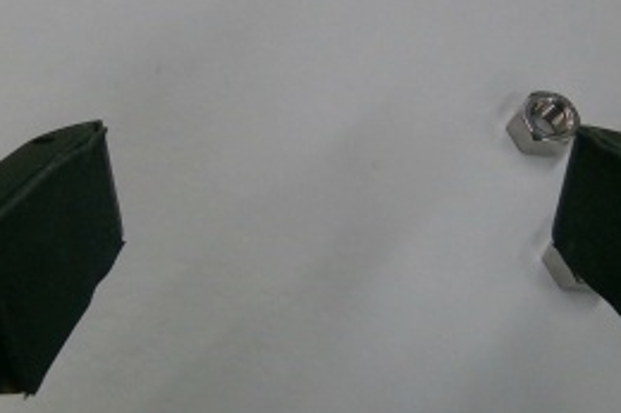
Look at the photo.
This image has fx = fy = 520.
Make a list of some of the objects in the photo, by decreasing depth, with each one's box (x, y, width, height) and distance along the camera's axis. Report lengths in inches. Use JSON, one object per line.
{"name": "silver metal hex nut", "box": [506, 91, 74, 64], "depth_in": 7.3}
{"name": "silver metal hex nut", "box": [542, 244, 50, 47], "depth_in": 6.9}

